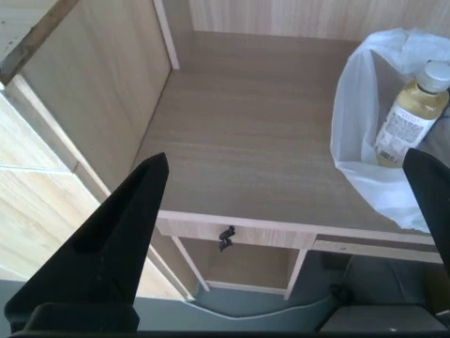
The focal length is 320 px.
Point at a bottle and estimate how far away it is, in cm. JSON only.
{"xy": [423, 98], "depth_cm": 39.4}
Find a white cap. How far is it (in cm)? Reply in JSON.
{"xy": [436, 76], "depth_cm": 37.2}
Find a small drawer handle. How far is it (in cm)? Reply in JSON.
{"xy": [225, 243], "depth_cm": 50.5}
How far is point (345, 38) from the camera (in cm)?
68.2
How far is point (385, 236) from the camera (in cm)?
44.6
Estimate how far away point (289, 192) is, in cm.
47.6
